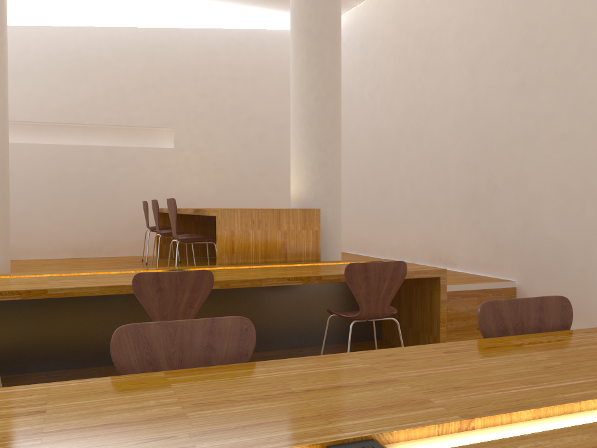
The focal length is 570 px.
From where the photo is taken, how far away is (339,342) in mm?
4172

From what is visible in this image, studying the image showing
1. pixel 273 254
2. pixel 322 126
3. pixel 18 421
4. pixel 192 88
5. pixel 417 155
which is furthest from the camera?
pixel 192 88

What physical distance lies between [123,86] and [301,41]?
3.34 metres

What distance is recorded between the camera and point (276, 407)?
114 centimetres

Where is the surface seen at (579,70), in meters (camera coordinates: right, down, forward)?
(2.04, -1.11, 4.18)

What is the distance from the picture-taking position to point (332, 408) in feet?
3.72

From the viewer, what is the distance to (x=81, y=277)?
10.5ft

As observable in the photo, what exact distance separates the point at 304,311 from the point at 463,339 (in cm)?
124

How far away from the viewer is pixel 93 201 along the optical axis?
7.01 meters

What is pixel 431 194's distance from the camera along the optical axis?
19.4ft

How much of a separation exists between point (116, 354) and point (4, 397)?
31 cm

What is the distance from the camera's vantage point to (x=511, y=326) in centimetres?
189

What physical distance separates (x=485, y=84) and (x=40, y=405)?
4.81 metres

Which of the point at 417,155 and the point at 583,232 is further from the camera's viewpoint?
the point at 417,155

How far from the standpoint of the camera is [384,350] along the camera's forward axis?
5.22ft

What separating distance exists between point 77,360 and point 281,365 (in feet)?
8.25

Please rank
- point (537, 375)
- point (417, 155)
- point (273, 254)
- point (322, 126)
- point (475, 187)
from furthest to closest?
point (417, 155), point (475, 187), point (322, 126), point (273, 254), point (537, 375)

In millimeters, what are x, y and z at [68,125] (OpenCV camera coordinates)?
(-2876, -1229, 7078)

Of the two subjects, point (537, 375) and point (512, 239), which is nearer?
point (537, 375)

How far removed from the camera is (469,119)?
210 inches

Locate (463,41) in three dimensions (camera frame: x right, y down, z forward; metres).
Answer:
(1.55, -1.71, 5.39)

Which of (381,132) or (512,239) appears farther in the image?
(381,132)

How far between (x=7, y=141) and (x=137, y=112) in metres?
2.26
